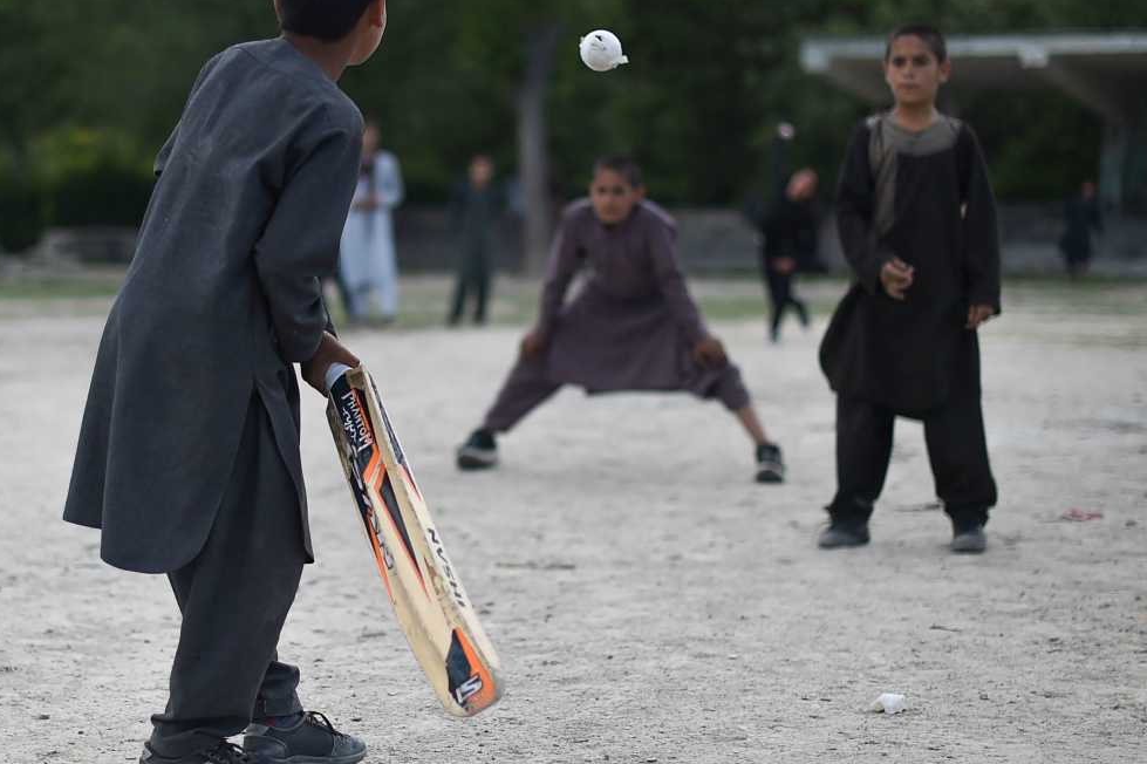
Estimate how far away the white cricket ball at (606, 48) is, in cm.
416.4
